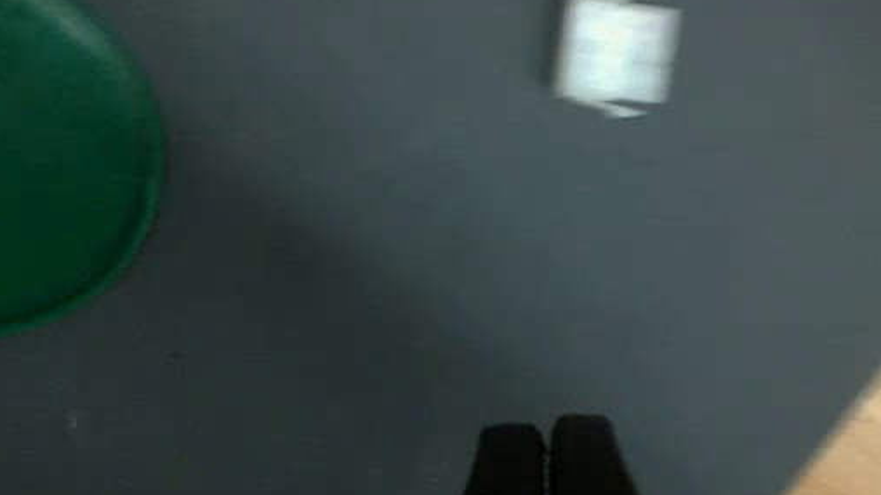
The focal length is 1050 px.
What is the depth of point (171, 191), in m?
0.253
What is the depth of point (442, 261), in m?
0.265
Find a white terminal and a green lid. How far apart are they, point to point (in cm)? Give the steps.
White terminal: pixel (616, 51), depth ≈ 25.1 cm
Green lid: pixel (25, 143), depth ≈ 24.4 cm
Gap in the image plane ≈ 13.8 cm
Depth gap = 25.1 − 24.4 = 0.7 cm
Total distance = √(gap in the image plane² + depth gap²) = √(13.8² + 0.7²) = 13.8 cm
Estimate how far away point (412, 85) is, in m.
0.255
